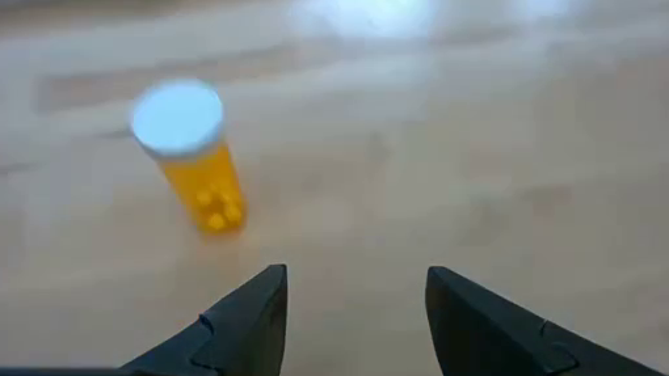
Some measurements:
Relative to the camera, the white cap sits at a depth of 129 millimeters.
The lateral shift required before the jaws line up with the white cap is 55 millimeters left.
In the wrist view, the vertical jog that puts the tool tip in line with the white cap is 41 millimeters up.
